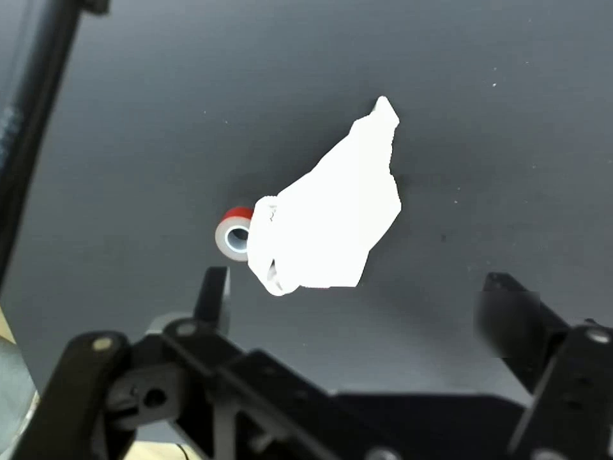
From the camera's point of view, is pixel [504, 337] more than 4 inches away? yes
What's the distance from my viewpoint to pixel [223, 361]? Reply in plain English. Looks like 3.8 inches.
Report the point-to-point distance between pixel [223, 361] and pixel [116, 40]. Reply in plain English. Close to 16.3 inches.
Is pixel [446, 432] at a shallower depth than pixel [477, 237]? yes
